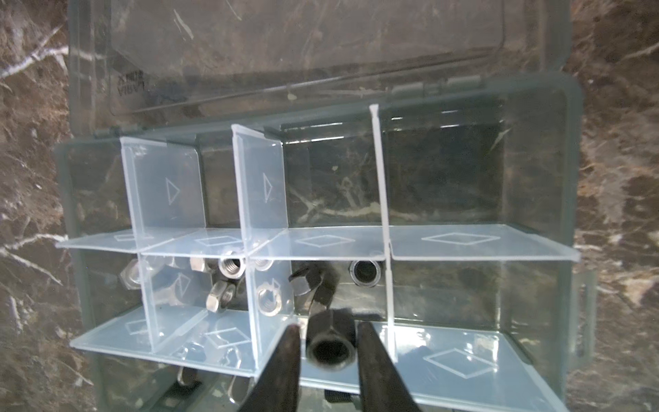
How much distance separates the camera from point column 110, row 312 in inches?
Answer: About 7.2 in
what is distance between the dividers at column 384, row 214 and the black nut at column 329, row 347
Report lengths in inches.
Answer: About 2.3 in
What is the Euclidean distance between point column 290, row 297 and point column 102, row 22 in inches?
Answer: About 10.5 in
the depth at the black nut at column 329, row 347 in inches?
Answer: About 3.8 in
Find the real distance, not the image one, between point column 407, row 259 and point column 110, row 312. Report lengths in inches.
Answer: About 9.1 in
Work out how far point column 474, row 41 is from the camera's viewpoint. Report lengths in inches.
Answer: About 5.3 in
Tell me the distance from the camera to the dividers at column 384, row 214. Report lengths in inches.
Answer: About 4.0 in
